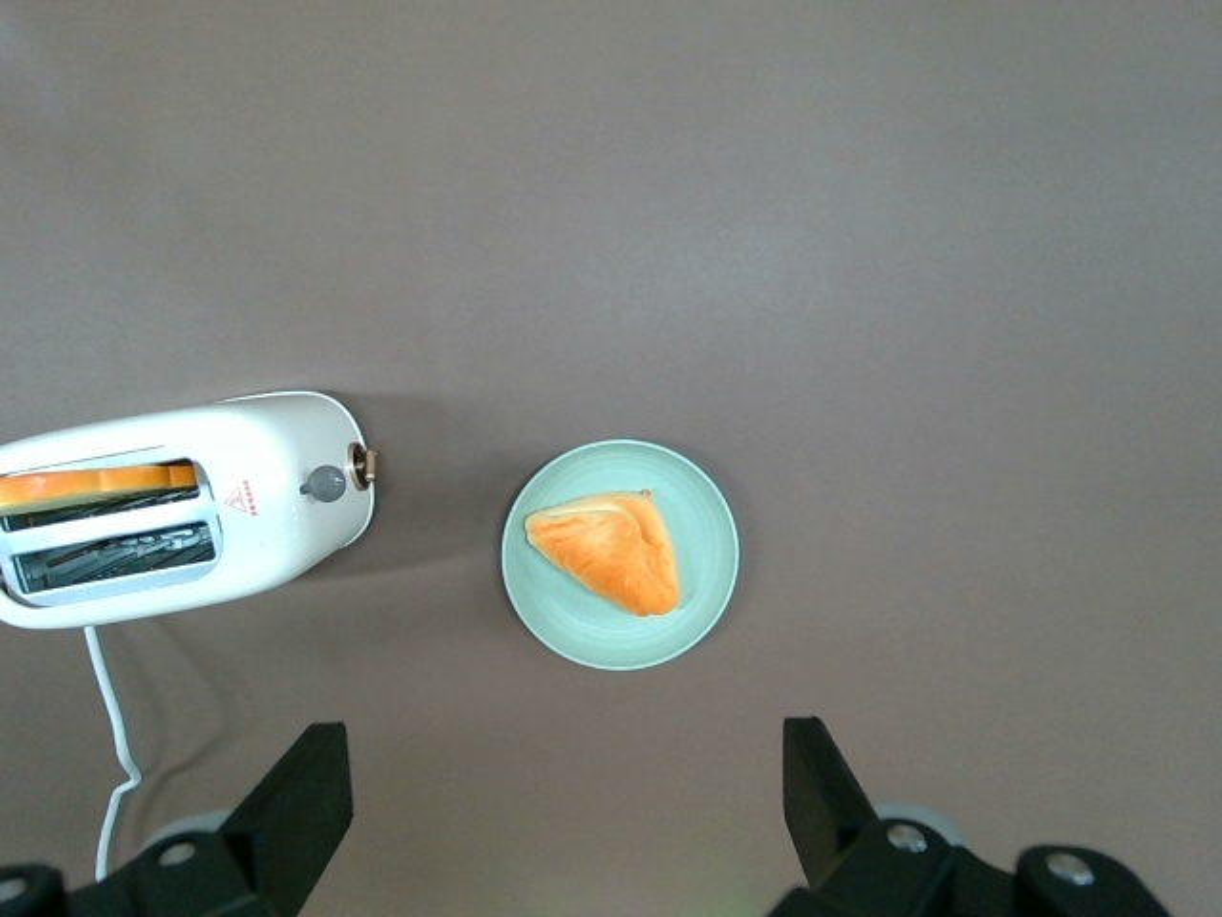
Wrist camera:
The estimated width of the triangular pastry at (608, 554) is 9.5 cm.
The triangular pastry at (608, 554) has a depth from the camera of 59.9 cm.
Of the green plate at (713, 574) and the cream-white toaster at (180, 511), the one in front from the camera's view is the cream-white toaster.
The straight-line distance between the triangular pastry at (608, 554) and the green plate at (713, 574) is 10.0 cm.
